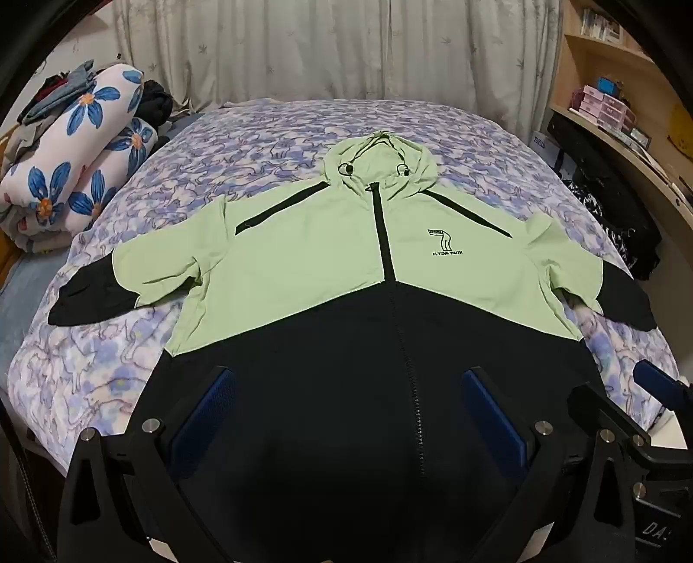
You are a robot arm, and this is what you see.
<question>Please determine how far apart the bed @ 269,130 and the green-and-black hooded jacket @ 303,260 are. In inches, please. Answer in JSON.</question>
<answer>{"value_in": 24.9}</answer>
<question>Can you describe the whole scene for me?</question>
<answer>A hooded jacket, light green on top and black below, lies flat on a bed with a purple and white patterned cover, and black gripper parts with blue pads reach in from the bottom. To the left is a pile of folded bedding with blue flowers and some clothes on top, and to the right are wooden shelves holding books, a pink container and other small items. Pale curtains hang across the back of the room.</answer>
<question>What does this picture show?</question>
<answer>A light green and black hooded jacket is spread out on a bed with a purple and white patterned cover, with black gripper parts in the foreground.</answer>
<question>Depth estimate for the point at 484,212, please. In inches, please. Answer in JSON.</question>
<answer>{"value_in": 18.5}</answer>
